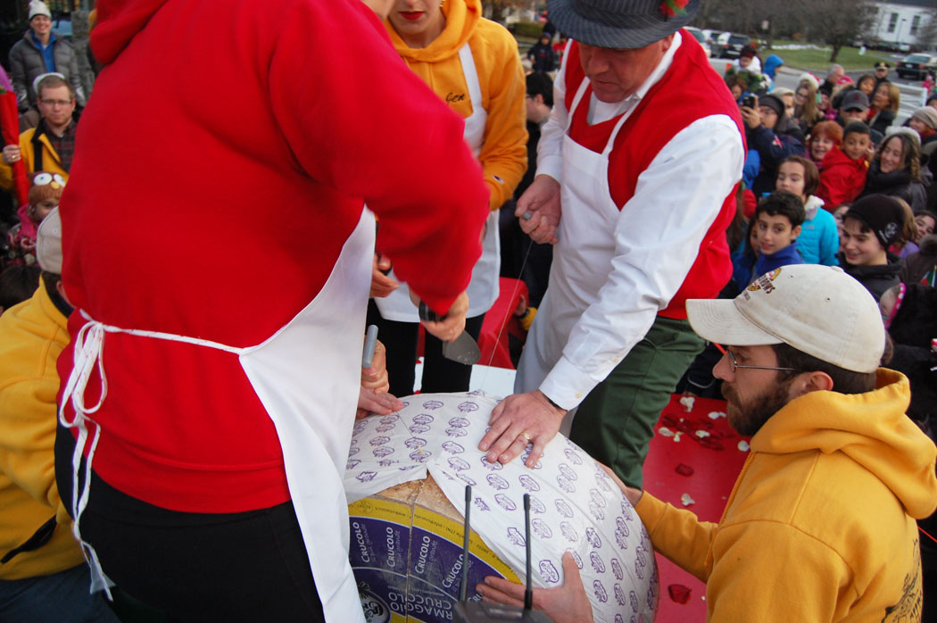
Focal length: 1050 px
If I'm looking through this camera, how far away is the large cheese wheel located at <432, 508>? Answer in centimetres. Around 137.3 cm.
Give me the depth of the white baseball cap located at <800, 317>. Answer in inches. Around 57.6 in.
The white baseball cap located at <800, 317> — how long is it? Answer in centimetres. Around 27.7 cm.
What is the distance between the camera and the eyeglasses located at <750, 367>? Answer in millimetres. Around 1519 mm.
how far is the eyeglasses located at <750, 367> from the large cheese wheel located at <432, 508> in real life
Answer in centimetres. Around 51.2 cm.
